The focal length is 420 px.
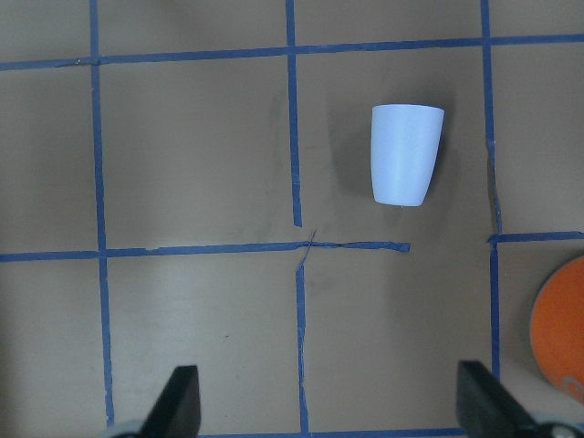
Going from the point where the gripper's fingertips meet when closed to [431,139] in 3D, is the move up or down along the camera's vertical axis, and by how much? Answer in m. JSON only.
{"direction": "up", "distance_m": 0.145}

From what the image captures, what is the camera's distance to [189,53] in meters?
0.515

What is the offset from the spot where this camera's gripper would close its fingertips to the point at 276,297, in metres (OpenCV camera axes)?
(-0.032, 0.036, 0.362)

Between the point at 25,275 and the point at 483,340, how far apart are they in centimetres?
57.4

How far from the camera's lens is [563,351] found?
44.6 cm

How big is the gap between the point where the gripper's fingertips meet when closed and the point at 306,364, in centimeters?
38.4

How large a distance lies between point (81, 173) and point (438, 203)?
44.0cm

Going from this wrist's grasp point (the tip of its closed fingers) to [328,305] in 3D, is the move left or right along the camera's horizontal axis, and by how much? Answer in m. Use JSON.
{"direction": "right", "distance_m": 0.031}

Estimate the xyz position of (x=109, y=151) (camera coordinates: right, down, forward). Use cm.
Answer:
(-22.5, -8.6, 52.1)

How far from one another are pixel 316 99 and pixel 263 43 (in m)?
0.093

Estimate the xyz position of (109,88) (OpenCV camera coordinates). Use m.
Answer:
(-0.224, -0.162, 0.518)

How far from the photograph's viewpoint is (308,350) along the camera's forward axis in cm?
52.4

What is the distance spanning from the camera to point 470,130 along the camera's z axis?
0.512 metres

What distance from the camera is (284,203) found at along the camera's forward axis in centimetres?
51.9

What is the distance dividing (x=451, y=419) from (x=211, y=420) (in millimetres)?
299

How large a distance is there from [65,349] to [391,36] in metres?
0.558

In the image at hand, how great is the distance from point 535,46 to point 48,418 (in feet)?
2.484

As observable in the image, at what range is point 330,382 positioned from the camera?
525mm

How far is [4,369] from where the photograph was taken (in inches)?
21.01

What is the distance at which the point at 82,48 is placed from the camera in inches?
20.37

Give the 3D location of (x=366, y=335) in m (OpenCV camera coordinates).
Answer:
(0.090, 0.141, 0.522)

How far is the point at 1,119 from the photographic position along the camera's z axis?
52.2 centimetres
